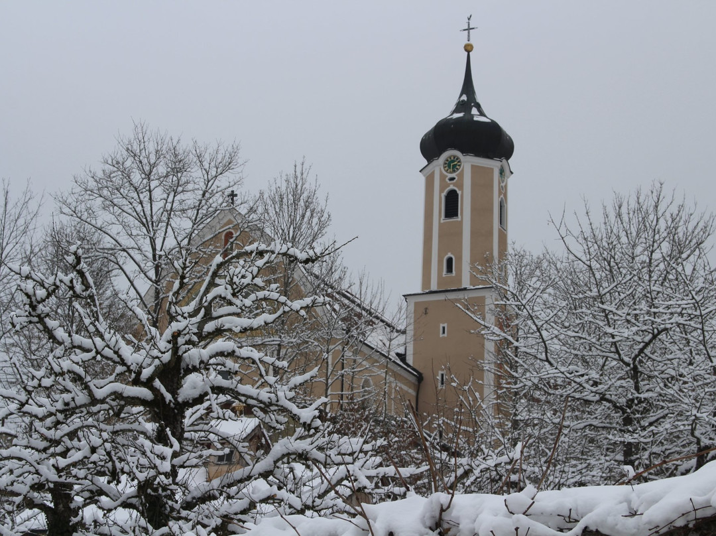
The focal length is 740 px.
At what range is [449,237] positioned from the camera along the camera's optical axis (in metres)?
33.0

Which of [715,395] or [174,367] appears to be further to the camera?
[715,395]

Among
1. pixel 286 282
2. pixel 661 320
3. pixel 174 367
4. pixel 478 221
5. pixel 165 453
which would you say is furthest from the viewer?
pixel 478 221

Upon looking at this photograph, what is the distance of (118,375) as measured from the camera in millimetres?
7344

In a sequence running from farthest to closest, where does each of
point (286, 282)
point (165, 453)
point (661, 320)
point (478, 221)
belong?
point (478, 221) → point (286, 282) → point (661, 320) → point (165, 453)

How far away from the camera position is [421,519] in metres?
2.98

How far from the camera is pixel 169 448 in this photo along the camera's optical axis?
6.35 m

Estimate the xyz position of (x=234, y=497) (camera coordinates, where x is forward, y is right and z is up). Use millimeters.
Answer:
(6996, -1165, -2165)

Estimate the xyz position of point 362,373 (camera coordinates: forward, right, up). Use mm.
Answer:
(26562, 178, -3760)

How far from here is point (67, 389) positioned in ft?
23.2

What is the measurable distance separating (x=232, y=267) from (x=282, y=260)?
282 inches

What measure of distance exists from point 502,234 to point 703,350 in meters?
23.5

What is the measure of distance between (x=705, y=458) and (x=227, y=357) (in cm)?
515

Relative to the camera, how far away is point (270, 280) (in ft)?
60.0

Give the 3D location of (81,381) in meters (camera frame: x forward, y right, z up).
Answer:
(6.91, -2.57, -1.06)

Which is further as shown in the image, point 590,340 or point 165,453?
point 590,340

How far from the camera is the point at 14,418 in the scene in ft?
46.1

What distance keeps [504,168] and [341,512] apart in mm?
31930

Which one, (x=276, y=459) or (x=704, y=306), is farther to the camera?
(x=704, y=306)

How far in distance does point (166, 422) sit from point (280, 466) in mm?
1197

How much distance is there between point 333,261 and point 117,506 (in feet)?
41.8

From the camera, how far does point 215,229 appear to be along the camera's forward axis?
25906 mm

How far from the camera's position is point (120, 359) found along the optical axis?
23.4 feet
